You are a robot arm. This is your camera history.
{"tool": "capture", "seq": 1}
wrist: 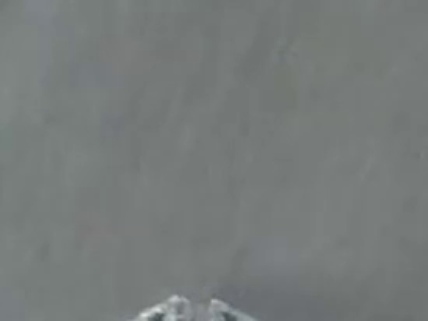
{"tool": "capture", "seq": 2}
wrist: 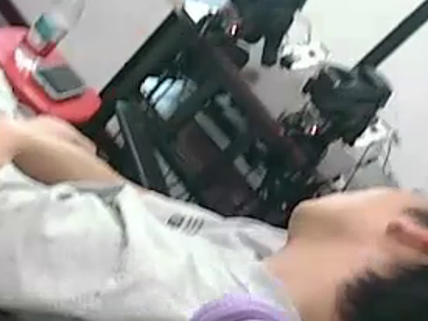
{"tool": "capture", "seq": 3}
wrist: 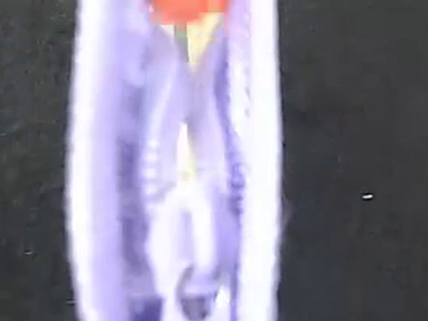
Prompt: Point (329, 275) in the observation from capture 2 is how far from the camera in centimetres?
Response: roughly 72.8 cm

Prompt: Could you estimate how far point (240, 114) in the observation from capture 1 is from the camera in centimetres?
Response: roughly 14.7 cm

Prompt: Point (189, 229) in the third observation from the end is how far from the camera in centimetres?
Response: roughly 14.2 cm

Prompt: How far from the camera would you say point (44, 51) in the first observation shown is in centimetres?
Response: roughly 14.4 cm

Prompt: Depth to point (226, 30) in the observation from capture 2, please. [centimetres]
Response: roughly 141.0 cm

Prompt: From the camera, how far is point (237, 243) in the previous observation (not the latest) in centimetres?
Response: roughly 79.7 cm

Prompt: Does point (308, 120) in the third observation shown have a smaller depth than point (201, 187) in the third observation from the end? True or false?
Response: false

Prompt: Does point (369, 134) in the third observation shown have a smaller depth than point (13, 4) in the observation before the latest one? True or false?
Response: true

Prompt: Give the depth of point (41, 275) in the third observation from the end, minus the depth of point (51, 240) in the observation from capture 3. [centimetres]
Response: -15.0 cm

